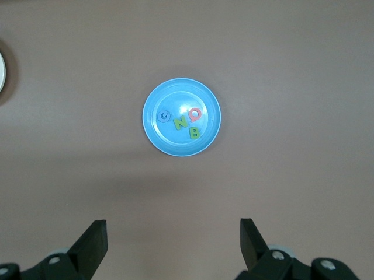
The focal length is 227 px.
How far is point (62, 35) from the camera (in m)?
0.583
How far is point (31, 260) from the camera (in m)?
0.645
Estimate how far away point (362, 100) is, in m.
0.574
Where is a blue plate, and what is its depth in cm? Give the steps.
Position in the image: (182, 149)
Opposite edges: (142, 116), (221, 116)
Span in the image = 221 - 142 = 79 px
Physical span: about 19.9 cm
Depth = focal length * physical span / span in the image = 227 * 19.9 / 79 = 57.2 cm
